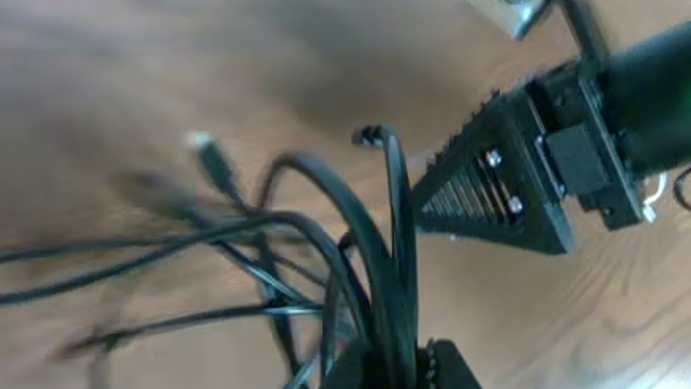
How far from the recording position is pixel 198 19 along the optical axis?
17.22 inches

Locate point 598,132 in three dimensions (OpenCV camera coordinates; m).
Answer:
(0.094, -0.023, 0.181)

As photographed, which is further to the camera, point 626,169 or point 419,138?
point 419,138

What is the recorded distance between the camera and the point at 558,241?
18.8 centimetres

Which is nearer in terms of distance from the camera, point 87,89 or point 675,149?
point 675,149

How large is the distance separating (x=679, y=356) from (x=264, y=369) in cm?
47.1

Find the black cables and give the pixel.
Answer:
(367, 245)

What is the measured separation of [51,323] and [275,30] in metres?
0.292

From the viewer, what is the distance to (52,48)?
37.3cm

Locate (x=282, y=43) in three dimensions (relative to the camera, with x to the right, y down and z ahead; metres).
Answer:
(-0.055, -0.135, 0.467)

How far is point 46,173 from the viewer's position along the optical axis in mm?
338

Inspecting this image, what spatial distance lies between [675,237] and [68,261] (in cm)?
67.2

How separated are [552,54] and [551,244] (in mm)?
570

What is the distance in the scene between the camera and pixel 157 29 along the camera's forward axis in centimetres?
41.6

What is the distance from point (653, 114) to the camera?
179 millimetres

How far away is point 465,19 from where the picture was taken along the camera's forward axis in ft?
2.015

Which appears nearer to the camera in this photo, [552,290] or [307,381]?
[307,381]

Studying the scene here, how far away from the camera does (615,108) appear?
0.186 m
